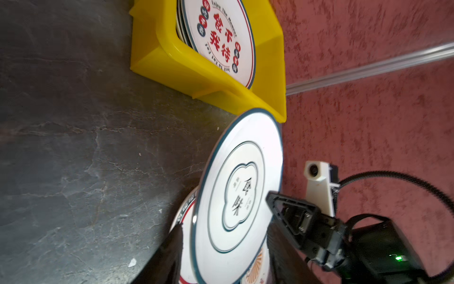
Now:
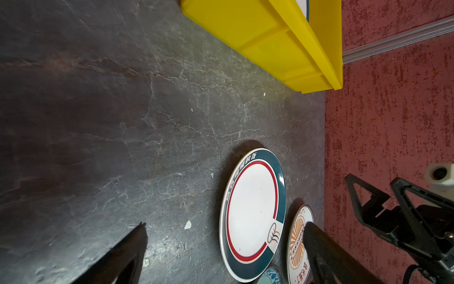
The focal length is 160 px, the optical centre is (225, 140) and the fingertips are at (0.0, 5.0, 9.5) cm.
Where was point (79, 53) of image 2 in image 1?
[20, 122]
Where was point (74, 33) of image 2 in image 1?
[16, 105]
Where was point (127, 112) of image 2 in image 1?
[70, 167]
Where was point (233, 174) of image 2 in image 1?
[181, 207]
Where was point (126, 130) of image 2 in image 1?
[67, 184]
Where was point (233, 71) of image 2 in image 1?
[185, 113]
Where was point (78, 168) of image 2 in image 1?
[12, 228]
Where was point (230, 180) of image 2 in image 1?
[177, 213]
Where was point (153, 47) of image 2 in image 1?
[100, 105]
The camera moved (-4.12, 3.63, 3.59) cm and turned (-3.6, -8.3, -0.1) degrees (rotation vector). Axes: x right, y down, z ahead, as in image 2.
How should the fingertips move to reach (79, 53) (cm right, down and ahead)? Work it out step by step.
Same point in image 1: (20, 122)
Lens distortion: small
With the camera's turn undone = (20, 122) rotated by (3.6, 8.3, 0.1) degrees = (71, 115)
Disparity in y = 115 - 53 = 62 px
Pixels from centre = 115 - 140 = -25 px
Depth = (focal length × move down - pixels from centre × move ahead) / disparity = (160 × 3.63 - (-25) × 3.59) / 62 = (580.8 - (-89.75)) / 62 = 670.55 / 62 = 10.8 cm
Right of the camera ≈ -9.9 cm
Down from the camera ≈ -5.5 cm
From the fingertips = (right, down, depth) - fingertips = (-9.9, -5.5, 10.8) - (0.0, 5.0, 9.5) = (-9.9, -10.5, 1.3) cm
Between the fingers? no
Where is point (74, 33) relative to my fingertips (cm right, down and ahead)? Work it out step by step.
Same point in image 1: (16, 105)
Lens distortion: small
With the camera's turn undone = (16, 105) rotated by (3.6, 8.3, 0.1) degrees = (67, 100)
Disparity in y = 100 - 33 = 67 px
Pixels from centre = 100 - 140 = -40 px
Depth = (focal length × move down - pixels from centre × move ahead) / disparity = (160 × 3.63 - (-40) × 3.59) / 67 = (580.8 - (-143.6)) / 67 = 724.4 / 67 = 10.8 cm
Right of the camera ≈ -10.3 cm
Down from the camera ≈ -6.8 cm
From the fingertips = (right, down, depth) - fingertips = (-10.3, -6.8, 10.8) - (0.0, 5.0, 9.5) = (-10.3, -11.8, 1.3) cm
Between the fingers? no
